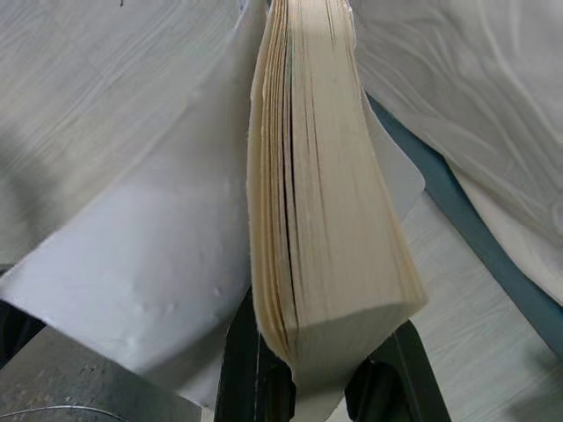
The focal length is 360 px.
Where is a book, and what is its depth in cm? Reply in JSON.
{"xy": [337, 286], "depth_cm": 5.8}
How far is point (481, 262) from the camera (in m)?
0.610
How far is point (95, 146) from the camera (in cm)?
63.8
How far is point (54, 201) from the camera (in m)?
0.646
